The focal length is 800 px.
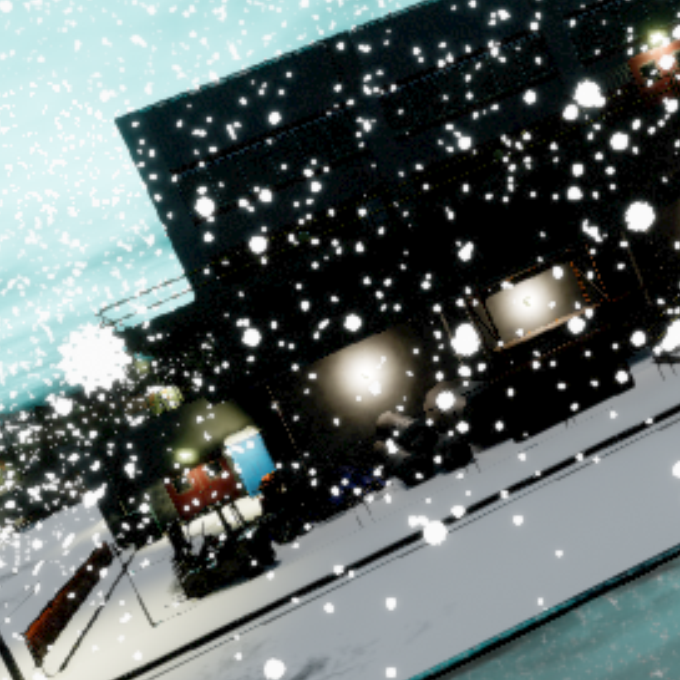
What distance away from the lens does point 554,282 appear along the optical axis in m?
30.9

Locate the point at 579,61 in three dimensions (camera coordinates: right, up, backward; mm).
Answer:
(9272, 10616, -31201)

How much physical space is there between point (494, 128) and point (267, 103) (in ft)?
28.1

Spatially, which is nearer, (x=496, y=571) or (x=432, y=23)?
(x=496, y=571)

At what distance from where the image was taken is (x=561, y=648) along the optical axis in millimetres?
2857

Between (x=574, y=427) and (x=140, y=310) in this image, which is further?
(x=574, y=427)

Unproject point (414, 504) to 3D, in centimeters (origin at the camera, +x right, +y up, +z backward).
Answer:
(203, -445, -2096)

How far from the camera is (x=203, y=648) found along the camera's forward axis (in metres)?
17.4

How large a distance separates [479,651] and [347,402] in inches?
1051

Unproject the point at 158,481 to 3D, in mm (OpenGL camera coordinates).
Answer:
(-8251, -6616, -36592)

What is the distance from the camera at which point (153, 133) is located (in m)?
29.4

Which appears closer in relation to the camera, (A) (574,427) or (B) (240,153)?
(A) (574,427)

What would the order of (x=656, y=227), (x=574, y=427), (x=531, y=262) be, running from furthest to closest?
(x=656, y=227) > (x=531, y=262) > (x=574, y=427)

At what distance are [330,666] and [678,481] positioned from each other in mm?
7438

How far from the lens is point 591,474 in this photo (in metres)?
17.7

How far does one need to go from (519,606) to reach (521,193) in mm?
21312

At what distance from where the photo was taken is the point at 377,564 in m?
17.8

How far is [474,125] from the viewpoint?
101 feet

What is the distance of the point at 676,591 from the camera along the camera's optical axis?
2.90m

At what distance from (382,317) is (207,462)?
42.7 ft

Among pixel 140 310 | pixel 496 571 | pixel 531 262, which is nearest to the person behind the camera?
pixel 140 310

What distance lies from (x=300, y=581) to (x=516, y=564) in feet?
20.1

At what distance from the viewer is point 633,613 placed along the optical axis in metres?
2.87
